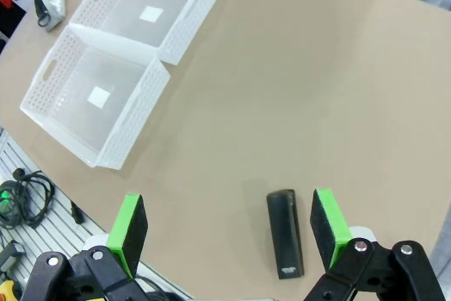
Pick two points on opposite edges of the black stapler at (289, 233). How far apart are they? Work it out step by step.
Physical size ≈ 3.3 cm
Edges: (272, 236), (299, 232)
Size in the image = √((299 - 272)² + (236 - 232)²) = 27 px
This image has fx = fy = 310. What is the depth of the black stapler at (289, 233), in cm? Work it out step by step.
Depth = focal length · physical size / size in the image = 310 · 3.3 / 27 = 37.9 cm
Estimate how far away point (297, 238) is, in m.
0.362
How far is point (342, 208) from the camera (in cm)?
38.9
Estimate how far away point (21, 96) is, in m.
0.707
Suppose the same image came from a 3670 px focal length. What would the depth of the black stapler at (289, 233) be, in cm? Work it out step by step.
Depth = focal length · physical size / size in the image = 3670 · 3.3 / 27 = 448.6 cm
